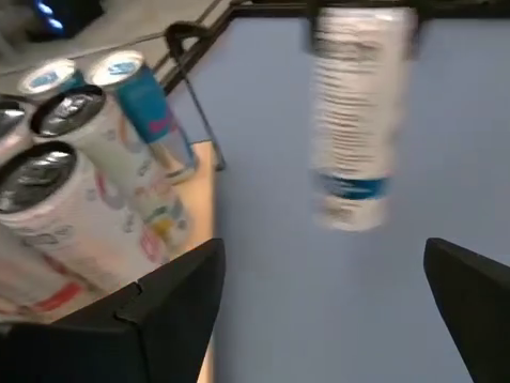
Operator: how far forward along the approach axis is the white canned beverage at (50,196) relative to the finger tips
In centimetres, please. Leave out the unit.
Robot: 7.6
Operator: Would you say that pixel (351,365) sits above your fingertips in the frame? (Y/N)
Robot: N
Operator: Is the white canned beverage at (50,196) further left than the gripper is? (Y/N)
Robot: Y
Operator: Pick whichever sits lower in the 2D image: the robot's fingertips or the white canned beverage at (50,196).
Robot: the robot's fingertips
